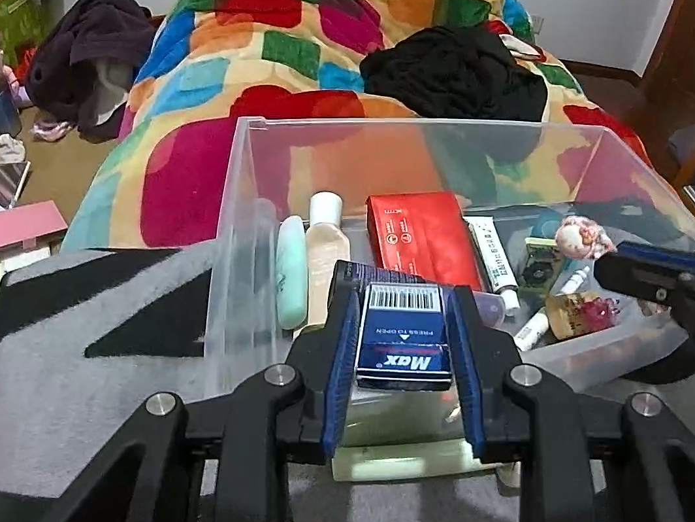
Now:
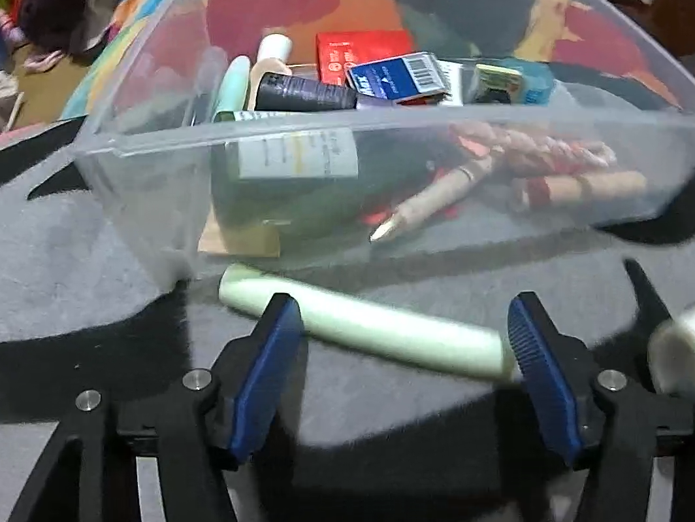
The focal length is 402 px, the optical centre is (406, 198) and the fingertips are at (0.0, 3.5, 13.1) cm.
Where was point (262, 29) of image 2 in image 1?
[308, 181]
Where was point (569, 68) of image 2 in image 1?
[593, 207]
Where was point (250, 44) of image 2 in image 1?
[298, 199]
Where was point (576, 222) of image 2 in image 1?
[606, 378]
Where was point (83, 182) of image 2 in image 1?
[147, 345]
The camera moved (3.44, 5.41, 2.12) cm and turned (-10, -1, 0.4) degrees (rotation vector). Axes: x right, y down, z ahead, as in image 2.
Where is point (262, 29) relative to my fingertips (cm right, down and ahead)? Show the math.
Match in image 1: (308, 181)
Lens distortion: too large to triangulate
Depth by eye ≈ 22.0 cm
Right of the camera ≈ -8.8 cm
Down from the camera ≈ -10.3 cm
Offset = (right, down, depth) - fingertips = (-8.8, -10.3, 22.0) - (0.0, 3.5, 13.1) = (-8.8, -13.8, 8.9) cm
Is that point where the fingertips would close? no
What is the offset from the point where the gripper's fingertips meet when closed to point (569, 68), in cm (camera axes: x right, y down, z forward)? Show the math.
Match in image 1: (593, 207)
Lens distortion: too large to triangulate
Depth by eye ≈ 26.5 cm
Right of the camera ≈ 11.9 cm
Down from the camera ≈ -9.4 cm
Offset = (right, down, depth) - fingertips = (11.9, -9.4, 26.5) - (0.0, 3.5, 13.1) = (11.9, -12.9, 13.4) cm
Is that point where the fingertips would close? no
